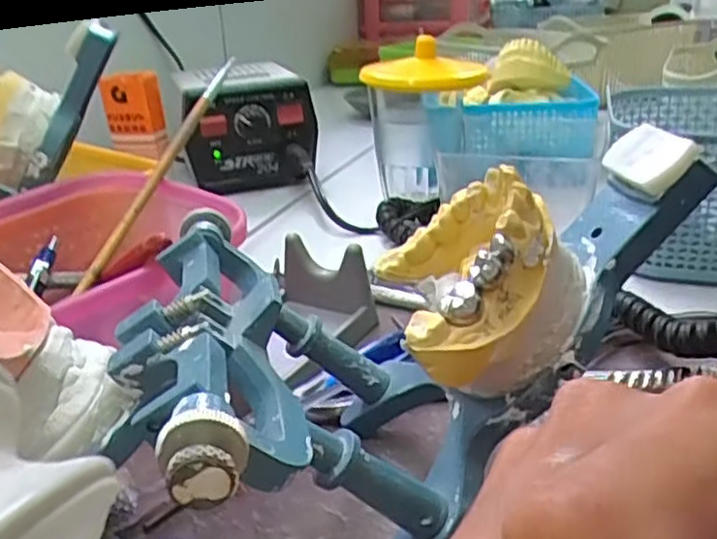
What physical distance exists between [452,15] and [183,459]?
990 mm

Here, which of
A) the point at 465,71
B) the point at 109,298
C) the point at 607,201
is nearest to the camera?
the point at 607,201

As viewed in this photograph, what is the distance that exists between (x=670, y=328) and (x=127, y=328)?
0.687 ft

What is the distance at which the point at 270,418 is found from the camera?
0.186 meters

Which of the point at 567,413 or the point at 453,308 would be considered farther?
the point at 453,308

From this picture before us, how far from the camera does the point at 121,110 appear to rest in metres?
0.533

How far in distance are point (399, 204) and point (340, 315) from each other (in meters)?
0.146

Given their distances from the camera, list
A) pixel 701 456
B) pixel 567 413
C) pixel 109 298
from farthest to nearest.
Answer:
pixel 109 298 → pixel 567 413 → pixel 701 456

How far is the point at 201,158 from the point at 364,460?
40.2 cm

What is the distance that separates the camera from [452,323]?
19.6cm

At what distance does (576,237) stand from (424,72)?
0.964ft

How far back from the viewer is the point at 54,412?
0.196 metres

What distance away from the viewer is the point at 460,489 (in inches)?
8.28

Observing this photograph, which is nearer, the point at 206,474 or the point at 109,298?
the point at 206,474

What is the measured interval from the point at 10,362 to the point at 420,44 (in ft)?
1.209

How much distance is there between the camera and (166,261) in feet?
0.834

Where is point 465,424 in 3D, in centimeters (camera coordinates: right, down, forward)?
(3.3, 4.7, 22.3)

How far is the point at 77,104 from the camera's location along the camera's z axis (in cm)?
37.6

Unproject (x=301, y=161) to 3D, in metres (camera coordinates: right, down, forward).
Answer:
(-0.043, -0.082, 0.555)

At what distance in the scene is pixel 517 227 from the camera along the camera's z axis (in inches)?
7.80

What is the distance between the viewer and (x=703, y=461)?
108mm

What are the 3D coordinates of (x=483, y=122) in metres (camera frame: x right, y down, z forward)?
(0.089, -0.105, 0.522)

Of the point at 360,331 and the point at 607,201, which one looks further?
the point at 360,331
